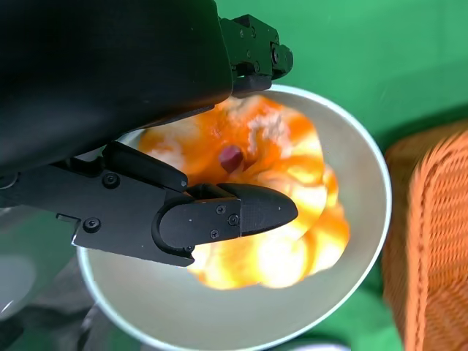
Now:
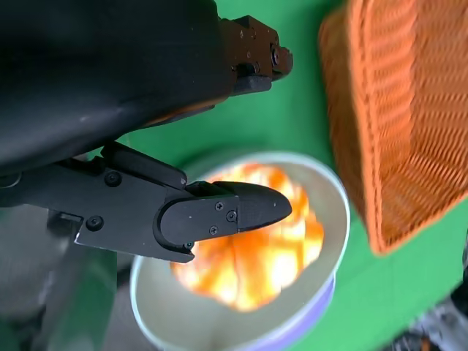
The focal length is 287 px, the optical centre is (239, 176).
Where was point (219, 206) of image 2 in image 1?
moved
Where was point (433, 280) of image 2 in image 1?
out of view
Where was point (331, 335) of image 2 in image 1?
out of view
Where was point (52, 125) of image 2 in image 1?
on the gripper
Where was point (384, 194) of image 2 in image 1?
[430, 311]
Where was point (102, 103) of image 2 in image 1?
on the gripper
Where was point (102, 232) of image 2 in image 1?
on the gripper
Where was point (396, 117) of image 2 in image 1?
[457, 235]
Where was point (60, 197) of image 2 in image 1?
on the gripper
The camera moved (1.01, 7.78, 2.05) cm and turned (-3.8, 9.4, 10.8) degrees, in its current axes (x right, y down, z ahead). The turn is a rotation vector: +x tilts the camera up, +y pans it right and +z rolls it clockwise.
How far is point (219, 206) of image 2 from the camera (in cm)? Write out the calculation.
Match in image 1: it moved, so can't triangulate
Depth ≈ 12.3 cm
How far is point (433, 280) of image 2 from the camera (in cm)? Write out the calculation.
Match in image 1: out of view, so can't triangulate
Depth ≈ 62.5 cm
